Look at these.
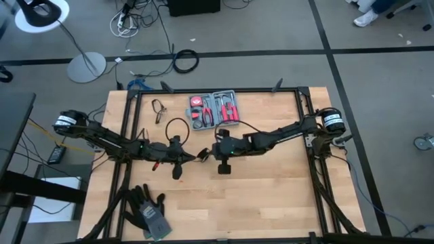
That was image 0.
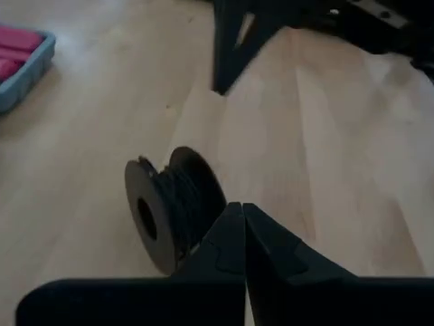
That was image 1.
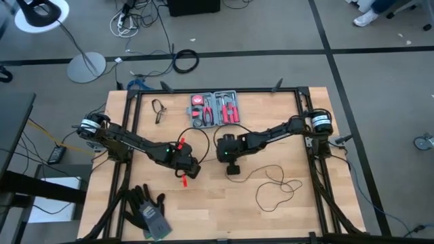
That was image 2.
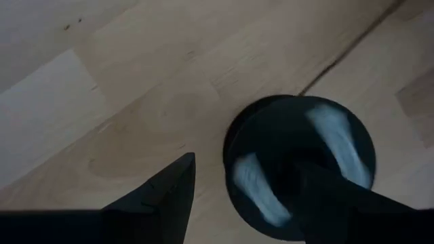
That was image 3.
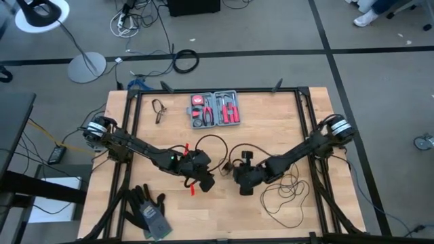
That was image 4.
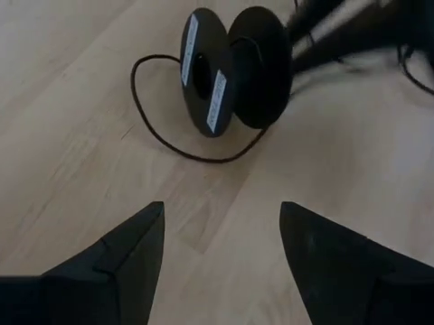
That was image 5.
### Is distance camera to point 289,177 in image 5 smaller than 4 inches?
no

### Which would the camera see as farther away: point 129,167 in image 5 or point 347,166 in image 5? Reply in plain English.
As for point 129,167 in image 5 and point 347,166 in image 5, the farther away is point 347,166 in image 5.

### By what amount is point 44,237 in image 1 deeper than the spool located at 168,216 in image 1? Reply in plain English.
The additional distance from the camera to point 44,237 in image 1, beyond the spool located at 168,216 in image 1, is 1.7 inches.

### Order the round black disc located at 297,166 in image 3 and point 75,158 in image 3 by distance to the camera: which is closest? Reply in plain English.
Looking at the round black disc located at 297,166 in image 3 and point 75,158 in image 3, the camera sits closer to the round black disc located at 297,166 in image 3.

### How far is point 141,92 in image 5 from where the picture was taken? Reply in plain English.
From the lens, point 141,92 in image 5 is about 7.1 inches away.

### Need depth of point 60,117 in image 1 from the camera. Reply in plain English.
The estimated depth of point 60,117 in image 1 from the camera is 10.2 inches.

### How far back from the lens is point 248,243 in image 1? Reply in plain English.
The depth of point 248,243 in image 1 is 3.4 inches.

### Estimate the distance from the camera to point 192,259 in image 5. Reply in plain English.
Along the camera's viewing axis, point 192,259 in image 5 is 6.5 inches out.

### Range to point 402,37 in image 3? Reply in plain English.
The range from the camera to point 402,37 in image 3 is 5.3 inches.

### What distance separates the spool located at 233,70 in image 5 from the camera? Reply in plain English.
The camera depth at the spool located at 233,70 in image 5 is 5.5 inches.

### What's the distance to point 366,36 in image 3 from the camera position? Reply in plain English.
Measured from the camera, point 366,36 in image 3 is 5.2 inches away.

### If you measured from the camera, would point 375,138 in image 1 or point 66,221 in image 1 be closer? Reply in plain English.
Of point 375,138 in image 1 and point 66,221 in image 1, nearest the camera position is point 66,221 in image 1.

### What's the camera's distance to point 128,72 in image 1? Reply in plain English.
The distance from the camera to point 128,72 in image 1 is 13.1 inches.

